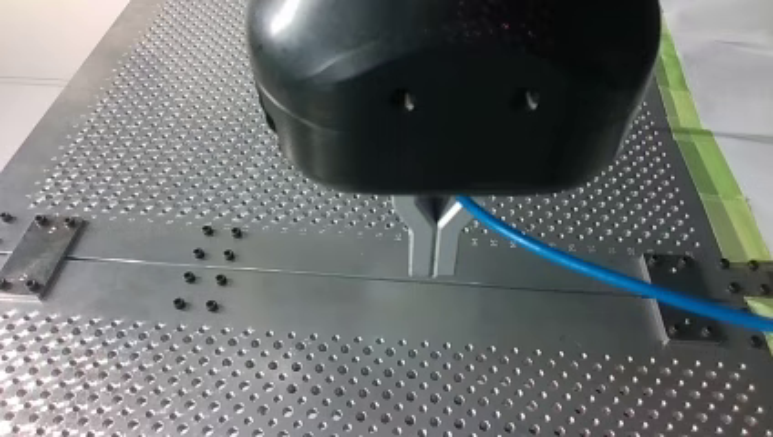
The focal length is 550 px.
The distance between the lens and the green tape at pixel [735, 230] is 59.5 centimeters.
